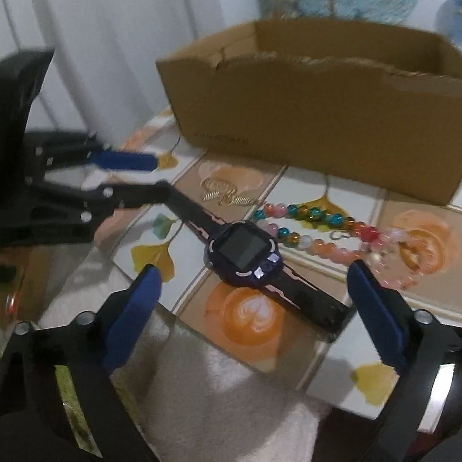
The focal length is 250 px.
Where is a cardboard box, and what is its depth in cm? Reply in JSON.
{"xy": [382, 105], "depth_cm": 15.0}
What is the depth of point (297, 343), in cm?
13.5
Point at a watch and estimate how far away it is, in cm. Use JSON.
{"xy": [244, 256], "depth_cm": 16.9}
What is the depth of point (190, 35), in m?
1.46
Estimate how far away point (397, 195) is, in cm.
19.6
